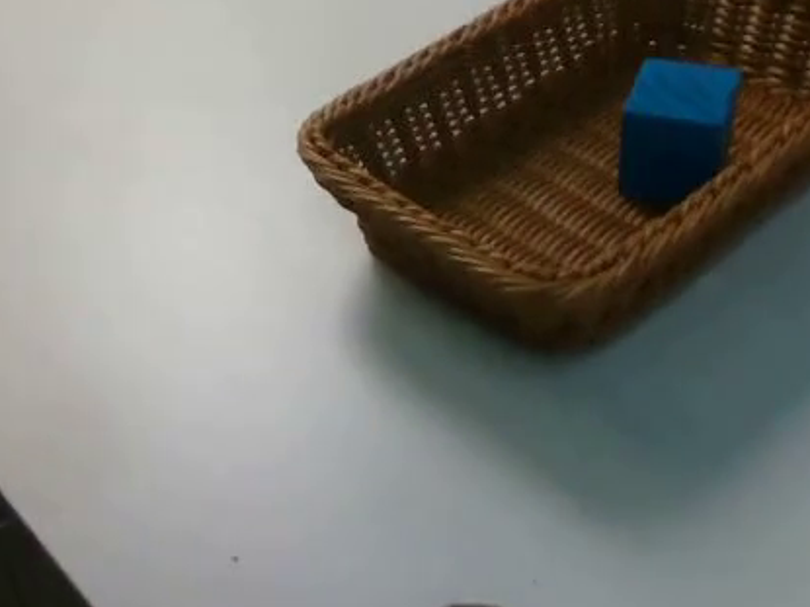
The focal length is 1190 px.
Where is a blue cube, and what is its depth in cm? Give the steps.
Position in the image: (678, 125)
Opposite edges: (660, 205), (689, 64)
Apparent span = sqrt((689 - 660)^2 + (205 - 64)^2) = 144 px
True span: about 7.2 cm
Depth = focal length * true span / apparent span = 1190 * 7.2 / 144 = 59.5 cm
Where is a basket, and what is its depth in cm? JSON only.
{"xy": [426, 221], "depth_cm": 52.8}
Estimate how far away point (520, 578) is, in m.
0.471
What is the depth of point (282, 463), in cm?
51.9
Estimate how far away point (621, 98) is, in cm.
69.3
